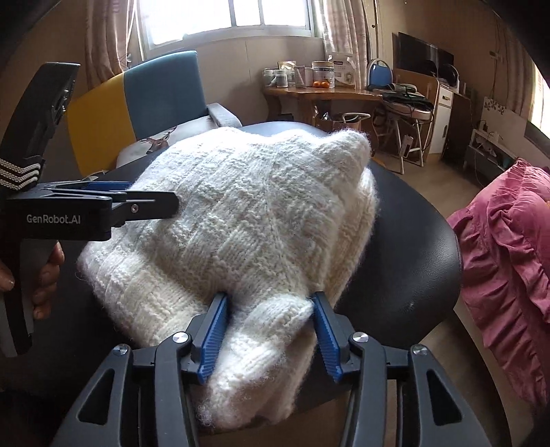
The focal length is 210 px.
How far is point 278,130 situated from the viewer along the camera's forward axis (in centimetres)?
41.9

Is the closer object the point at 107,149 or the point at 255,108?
the point at 107,149

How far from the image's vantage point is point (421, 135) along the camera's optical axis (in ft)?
3.73

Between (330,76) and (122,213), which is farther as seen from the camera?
(330,76)

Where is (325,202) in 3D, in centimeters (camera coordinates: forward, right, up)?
(10.9, 2.9, 2.0)

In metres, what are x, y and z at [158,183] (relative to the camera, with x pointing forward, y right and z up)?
(0.146, -0.088, 0.044)

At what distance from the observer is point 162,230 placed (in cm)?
12.6

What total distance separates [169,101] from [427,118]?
1468 millimetres

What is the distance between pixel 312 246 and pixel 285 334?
4.6cm

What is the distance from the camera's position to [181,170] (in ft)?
0.48

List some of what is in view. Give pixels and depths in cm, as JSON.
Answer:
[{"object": "armchair", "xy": [154, 96], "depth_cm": 69.4}, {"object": "stool", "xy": [408, 113], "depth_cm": 90.5}]

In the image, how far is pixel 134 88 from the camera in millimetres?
630

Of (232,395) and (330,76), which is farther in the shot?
(330,76)

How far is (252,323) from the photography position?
91mm

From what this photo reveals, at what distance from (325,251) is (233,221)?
52 millimetres

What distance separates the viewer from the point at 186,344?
0.07 m

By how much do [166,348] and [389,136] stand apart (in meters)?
1.60

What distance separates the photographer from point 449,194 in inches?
40.25
